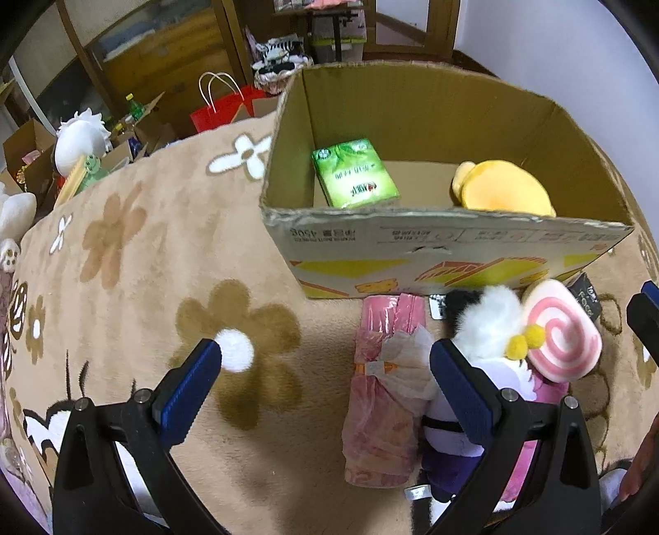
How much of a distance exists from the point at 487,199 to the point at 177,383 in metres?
0.220

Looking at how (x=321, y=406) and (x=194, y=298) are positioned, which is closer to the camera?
(x=321, y=406)

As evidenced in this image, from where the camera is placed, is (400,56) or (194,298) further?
(400,56)

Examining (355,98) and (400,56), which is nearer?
(355,98)

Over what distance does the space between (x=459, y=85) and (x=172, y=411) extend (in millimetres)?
258

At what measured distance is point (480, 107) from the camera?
0.154m

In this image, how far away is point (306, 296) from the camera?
0.628 ft

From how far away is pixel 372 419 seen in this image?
131 mm

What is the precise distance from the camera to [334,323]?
0.181 meters

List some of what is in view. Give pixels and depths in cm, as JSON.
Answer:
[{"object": "green tissue pack", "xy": [353, 173], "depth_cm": 18.5}, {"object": "tan flower blanket", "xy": [123, 267], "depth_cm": 21.4}, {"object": "pink tissue pack", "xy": [382, 394], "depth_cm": 13.7}, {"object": "open cardboard box", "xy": [412, 250], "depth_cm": 11.0}, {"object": "yellow plush", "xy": [503, 189], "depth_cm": 15.4}]

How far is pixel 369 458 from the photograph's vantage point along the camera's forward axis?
0.402 feet

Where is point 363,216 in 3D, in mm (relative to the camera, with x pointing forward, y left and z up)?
(86, -13, 18)

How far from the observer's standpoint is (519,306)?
130 millimetres

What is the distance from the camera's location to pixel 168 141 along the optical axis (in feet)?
2.719

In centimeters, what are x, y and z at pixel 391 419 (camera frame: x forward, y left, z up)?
(12.9, -3.9, -9.0)

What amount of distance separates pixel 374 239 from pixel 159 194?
0.276 m

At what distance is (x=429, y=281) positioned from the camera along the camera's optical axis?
14.9cm

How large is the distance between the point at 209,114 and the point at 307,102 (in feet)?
2.004
